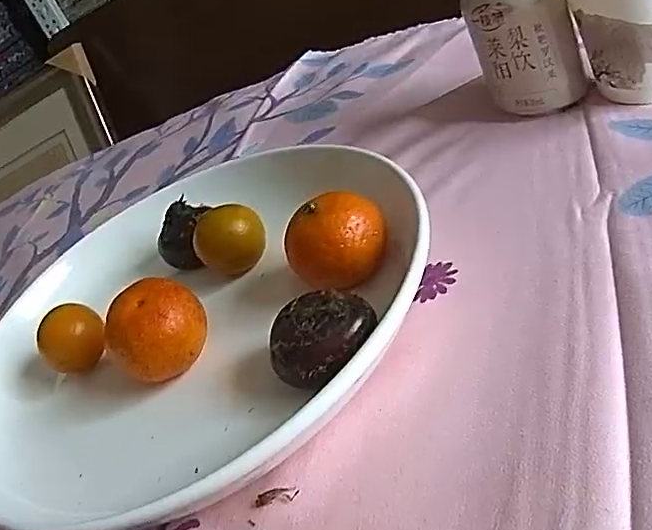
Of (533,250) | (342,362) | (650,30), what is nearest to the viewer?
(342,362)

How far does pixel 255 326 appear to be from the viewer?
279 mm

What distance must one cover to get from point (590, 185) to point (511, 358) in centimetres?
11.4

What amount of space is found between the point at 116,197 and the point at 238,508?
0.375 meters

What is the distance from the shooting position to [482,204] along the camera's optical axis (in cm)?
30.1

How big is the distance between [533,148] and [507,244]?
0.087 metres

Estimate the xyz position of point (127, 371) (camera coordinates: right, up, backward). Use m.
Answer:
(-0.088, -0.045, -0.259)

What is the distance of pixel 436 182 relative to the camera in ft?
1.093

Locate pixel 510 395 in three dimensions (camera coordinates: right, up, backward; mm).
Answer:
(64, -43, -202)

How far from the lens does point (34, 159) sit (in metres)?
1.231

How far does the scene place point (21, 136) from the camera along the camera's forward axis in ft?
3.980

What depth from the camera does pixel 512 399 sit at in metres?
0.201

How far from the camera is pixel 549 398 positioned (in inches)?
7.65

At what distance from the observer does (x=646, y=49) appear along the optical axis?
0.298m

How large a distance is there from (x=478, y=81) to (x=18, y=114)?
110.4cm

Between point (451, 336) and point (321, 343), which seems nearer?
point (321, 343)

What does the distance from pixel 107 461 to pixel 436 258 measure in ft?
0.562

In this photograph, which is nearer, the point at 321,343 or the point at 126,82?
the point at 321,343

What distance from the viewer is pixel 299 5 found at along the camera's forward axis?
42.66 inches

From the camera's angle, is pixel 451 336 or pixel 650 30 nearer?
pixel 451 336

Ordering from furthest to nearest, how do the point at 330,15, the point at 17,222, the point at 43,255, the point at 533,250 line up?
the point at 330,15 → the point at 17,222 → the point at 43,255 → the point at 533,250

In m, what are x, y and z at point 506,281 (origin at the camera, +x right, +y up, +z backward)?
(0.075, -0.005, -0.249)

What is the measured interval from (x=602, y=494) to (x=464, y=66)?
14.40 inches
